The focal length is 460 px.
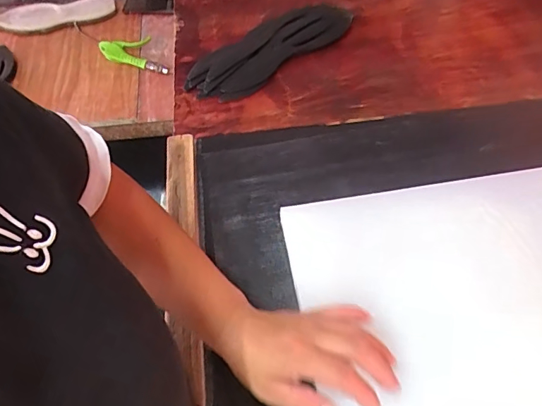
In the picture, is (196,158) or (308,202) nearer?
(308,202)

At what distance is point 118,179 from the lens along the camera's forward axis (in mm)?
395

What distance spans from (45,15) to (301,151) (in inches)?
35.61

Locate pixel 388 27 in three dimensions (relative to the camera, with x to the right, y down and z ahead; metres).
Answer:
(0.183, -0.274, 0.722)

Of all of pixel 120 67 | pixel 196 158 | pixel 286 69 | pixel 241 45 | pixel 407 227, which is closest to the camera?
pixel 407 227

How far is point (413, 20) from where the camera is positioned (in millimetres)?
741

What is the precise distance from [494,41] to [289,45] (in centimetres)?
31.2

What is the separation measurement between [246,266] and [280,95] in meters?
0.273

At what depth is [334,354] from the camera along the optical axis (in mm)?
350

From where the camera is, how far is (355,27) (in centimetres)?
72.8

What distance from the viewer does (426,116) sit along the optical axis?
0.611 meters

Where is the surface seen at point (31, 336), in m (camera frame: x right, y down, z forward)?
(-0.105, 0.058, 0.199)

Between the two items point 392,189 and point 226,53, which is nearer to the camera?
point 392,189

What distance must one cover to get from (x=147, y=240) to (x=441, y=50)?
0.534m

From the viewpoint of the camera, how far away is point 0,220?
0.208 metres

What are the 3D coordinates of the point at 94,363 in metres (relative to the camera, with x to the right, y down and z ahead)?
(-0.084, 0.077, 0.219)

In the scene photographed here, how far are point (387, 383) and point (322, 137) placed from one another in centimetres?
33.1

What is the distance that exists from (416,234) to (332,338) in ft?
0.589

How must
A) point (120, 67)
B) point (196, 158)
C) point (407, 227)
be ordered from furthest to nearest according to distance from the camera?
point (120, 67)
point (196, 158)
point (407, 227)

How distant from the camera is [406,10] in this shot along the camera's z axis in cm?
75.3

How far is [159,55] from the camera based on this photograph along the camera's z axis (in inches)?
42.06

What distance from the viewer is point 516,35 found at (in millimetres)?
724
